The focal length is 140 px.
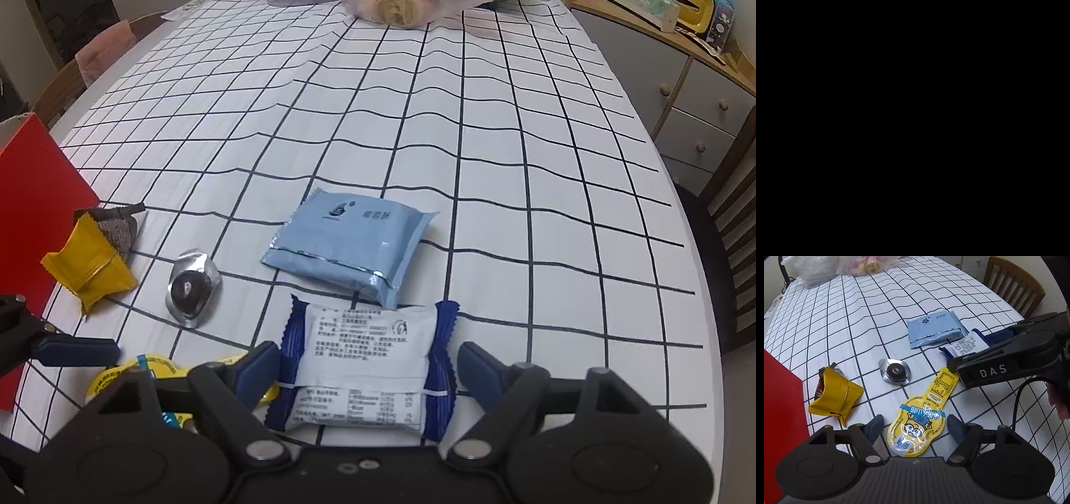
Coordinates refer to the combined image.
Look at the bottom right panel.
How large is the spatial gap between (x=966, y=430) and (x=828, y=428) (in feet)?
0.335

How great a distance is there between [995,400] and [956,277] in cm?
35.9

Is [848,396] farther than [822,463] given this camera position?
Yes

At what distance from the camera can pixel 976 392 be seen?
176 mm

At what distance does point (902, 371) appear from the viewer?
181mm

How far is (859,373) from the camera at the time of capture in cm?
18.9

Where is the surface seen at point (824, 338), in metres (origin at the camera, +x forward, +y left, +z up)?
(0.220, 0.170, 0.083)

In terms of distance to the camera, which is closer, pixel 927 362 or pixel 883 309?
pixel 927 362

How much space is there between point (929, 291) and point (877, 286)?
133 millimetres

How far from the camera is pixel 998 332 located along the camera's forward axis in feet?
0.573

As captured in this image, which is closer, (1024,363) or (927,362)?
(1024,363)

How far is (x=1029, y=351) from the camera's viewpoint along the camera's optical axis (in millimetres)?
66

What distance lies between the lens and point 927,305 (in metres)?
0.249

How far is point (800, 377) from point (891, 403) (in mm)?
170

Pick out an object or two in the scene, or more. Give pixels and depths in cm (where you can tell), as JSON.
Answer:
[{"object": "wooden chair", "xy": [1014, 288], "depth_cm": 60.3}, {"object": "yellow cartoon pouch", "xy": [922, 408], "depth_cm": 15.9}, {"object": "checked tablecloth", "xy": [859, 322], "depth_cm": 23.1}, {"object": "red box", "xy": [781, 399]}]

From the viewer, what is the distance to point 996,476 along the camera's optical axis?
0.141ft

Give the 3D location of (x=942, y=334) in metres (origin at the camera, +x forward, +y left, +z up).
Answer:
(0.196, -0.039, 0.071)

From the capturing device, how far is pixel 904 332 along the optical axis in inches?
8.58
